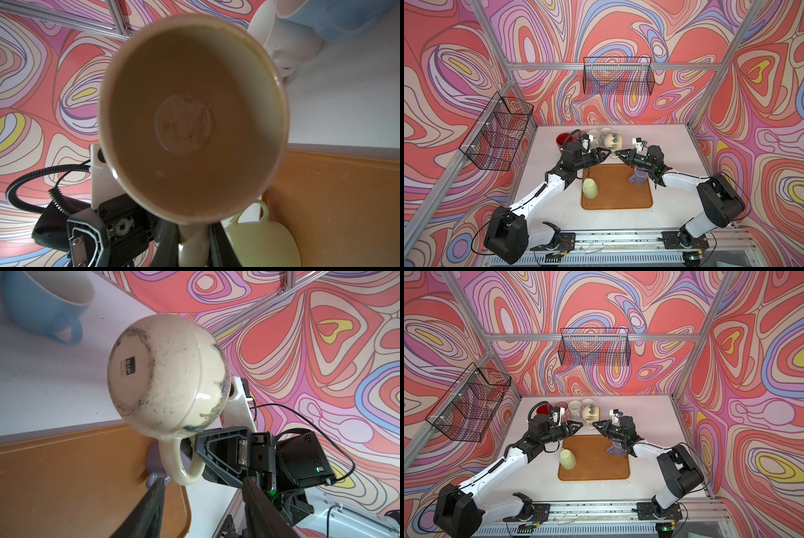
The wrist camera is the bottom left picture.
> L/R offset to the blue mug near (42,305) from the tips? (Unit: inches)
Looks like 7.8 in left.
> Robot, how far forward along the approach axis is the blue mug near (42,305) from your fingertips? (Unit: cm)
15.2 cm from the fingertips.
